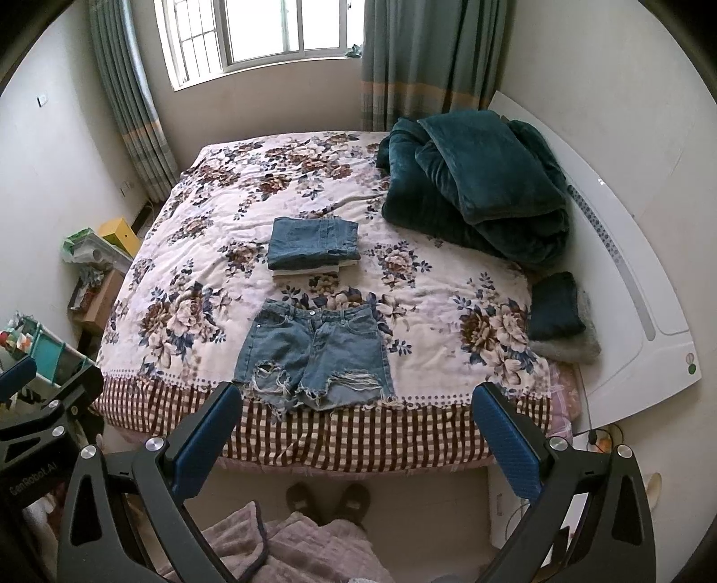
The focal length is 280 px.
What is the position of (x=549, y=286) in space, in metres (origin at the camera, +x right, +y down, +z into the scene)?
(0.559, -0.055, 0.654)

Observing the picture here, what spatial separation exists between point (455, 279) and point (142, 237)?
68.84 inches

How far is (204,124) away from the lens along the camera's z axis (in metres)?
1.156

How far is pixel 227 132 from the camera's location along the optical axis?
4.023ft

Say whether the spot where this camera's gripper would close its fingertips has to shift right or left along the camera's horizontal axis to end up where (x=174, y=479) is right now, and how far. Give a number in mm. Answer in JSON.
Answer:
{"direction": "left", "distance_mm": 63}

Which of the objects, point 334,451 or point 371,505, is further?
point 371,505

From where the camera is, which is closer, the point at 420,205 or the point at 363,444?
the point at 363,444

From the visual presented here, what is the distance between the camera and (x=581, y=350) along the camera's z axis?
0.526 m

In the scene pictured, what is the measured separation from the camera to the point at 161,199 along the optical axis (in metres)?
1.430

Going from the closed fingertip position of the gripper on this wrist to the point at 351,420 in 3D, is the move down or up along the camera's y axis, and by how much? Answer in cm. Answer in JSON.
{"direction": "down", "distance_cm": 19.2}

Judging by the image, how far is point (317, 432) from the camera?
496 millimetres

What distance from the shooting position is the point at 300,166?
3.191 ft

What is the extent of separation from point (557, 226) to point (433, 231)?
14.70 inches

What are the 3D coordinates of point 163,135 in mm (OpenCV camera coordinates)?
(-1126, -999, 1086)

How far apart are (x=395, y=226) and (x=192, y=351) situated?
666 millimetres

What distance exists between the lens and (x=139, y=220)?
53.22 inches

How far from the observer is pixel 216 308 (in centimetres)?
64.7

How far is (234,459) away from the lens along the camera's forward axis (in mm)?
473

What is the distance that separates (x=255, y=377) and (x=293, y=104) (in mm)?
1345

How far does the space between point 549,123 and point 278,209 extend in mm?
1006

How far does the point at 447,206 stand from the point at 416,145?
27.1 centimetres

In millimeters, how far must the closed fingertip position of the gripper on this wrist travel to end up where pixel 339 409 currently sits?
436

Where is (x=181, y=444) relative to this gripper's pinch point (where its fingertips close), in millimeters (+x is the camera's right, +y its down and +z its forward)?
(-63, 13, -54)

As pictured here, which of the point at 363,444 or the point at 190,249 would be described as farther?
the point at 190,249

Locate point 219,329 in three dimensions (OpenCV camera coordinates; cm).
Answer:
(-33.3, 5.8, 61.6)
